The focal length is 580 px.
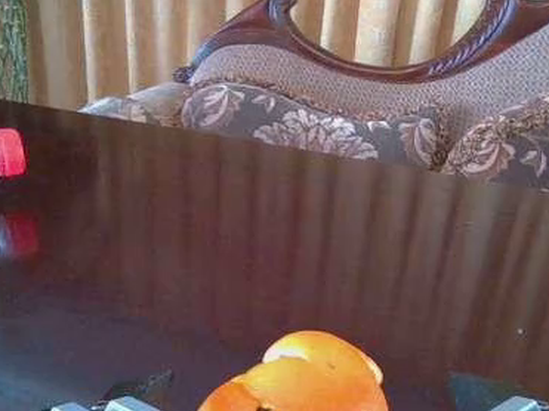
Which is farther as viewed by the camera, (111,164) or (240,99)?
(240,99)

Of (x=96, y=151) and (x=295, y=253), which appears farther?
(x=96, y=151)

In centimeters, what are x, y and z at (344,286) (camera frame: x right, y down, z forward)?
(4.0, 4.6, 32.8)

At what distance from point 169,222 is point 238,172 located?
106mm

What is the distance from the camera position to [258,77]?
165.4 centimetres

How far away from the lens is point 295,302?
309mm

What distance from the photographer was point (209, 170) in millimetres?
484

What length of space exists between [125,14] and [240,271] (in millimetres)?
2350

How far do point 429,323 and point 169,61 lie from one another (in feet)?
7.72

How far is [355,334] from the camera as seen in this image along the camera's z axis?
28.6cm

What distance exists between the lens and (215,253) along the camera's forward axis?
0.36 metres

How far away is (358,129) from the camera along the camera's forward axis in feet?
4.91

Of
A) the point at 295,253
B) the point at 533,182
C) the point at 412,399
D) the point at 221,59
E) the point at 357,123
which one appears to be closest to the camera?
the point at 412,399

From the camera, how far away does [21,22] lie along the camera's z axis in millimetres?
2010

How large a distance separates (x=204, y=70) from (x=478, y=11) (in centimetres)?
93.9

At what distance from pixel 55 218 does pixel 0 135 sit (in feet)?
0.22

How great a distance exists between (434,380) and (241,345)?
0.297 feet

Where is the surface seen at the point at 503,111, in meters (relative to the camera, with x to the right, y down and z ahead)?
(0.541, -0.220, 1.371)

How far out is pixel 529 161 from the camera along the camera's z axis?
129.5 centimetres

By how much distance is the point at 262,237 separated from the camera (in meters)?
0.38

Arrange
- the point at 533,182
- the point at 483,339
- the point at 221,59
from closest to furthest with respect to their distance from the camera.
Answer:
the point at 483,339
the point at 533,182
the point at 221,59

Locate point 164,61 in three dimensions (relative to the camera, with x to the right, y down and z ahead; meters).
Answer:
(-0.460, -0.606, 2.502)

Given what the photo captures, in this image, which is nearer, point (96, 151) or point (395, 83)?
point (96, 151)
